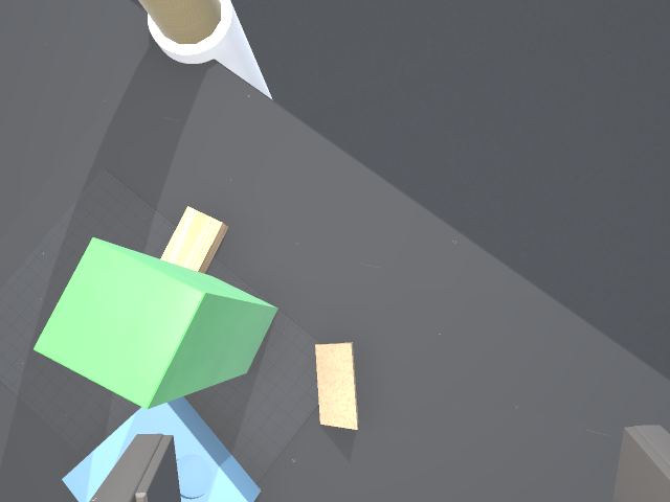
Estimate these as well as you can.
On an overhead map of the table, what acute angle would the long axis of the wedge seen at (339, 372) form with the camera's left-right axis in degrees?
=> 86
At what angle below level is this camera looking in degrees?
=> 81
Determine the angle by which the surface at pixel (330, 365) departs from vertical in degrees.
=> 42
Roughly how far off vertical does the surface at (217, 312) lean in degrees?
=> 0
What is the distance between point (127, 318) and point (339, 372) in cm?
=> 24
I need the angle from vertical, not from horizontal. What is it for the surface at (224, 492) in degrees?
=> 90
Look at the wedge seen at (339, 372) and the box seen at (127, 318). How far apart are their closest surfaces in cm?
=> 5
